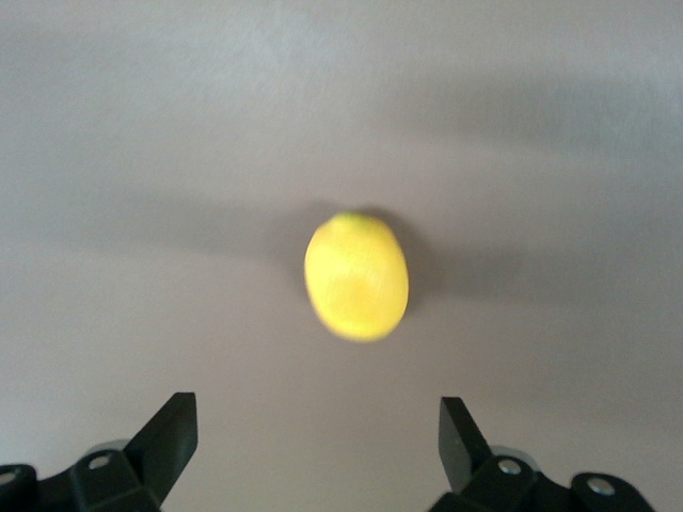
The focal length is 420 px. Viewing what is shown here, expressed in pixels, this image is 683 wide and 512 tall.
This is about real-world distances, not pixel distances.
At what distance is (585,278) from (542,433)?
139 mm

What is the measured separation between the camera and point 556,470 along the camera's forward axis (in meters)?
0.346

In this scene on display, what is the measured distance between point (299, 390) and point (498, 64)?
27.9cm

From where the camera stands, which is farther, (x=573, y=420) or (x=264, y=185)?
(x=573, y=420)

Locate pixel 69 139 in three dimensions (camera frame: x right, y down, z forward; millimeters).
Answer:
(-192, -85, 286)

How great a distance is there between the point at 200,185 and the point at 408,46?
0.162 metres

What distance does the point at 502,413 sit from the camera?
1.082ft

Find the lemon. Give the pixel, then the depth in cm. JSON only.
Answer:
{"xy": [355, 275], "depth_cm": 24.4}

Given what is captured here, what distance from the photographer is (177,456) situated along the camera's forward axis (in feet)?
0.442

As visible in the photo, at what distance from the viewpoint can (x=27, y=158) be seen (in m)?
0.295

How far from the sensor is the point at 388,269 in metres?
0.249

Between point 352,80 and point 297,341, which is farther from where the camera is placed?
point 297,341

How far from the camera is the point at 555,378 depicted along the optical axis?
12.26 inches

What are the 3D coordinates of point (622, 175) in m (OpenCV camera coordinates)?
(0.170, -0.052, 0.251)

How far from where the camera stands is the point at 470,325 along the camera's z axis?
0.995 feet

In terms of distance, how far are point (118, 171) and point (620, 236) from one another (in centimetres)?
34.2

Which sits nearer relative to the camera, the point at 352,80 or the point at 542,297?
the point at 352,80

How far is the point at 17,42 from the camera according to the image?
265 millimetres
